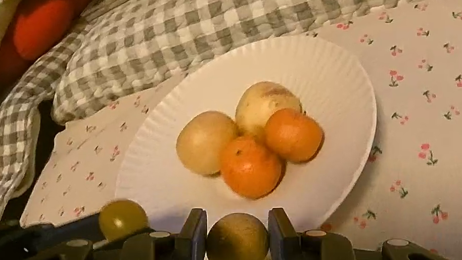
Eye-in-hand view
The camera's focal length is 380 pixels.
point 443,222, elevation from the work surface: 0 mm
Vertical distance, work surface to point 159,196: 26 mm
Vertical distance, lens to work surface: 216 mm
